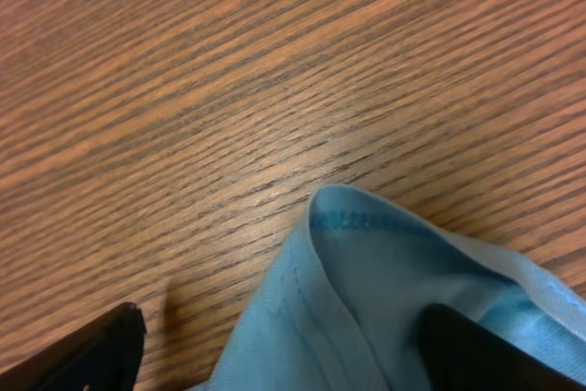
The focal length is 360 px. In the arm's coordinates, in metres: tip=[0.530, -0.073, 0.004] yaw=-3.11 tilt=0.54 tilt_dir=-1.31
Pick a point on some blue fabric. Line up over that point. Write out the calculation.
Blue fabric: pixel (368, 264)
Where the gripper would land: (283, 317)
Offset right in the picture ≈ 0.023 m
Offset up in the picture ≈ 0.015 m
Picture right, in the arm's axes = (cos(yaw), sin(yaw)) = (cos(-3.11), sin(-3.11)) = (-1.000, -0.032)
Picture up, in the arm's axes = (-sin(yaw), cos(yaw)) = (0.032, -1.000)
Move = offset right · picture right + offset up · picture up = 0.023 · (-1.000, -0.032) + 0.015 · (0.032, -1.000) = (-0.023, -0.016) m
Goal = tip + move = (0.530, -0.073) + (-0.023, -0.016) = (0.507, -0.089) m
Distance to move = √((-0.023)² + (-0.016)²) = 0.028 m
Already lined up (within 0.02 m)? 0.028 ≥ 0.02, so no
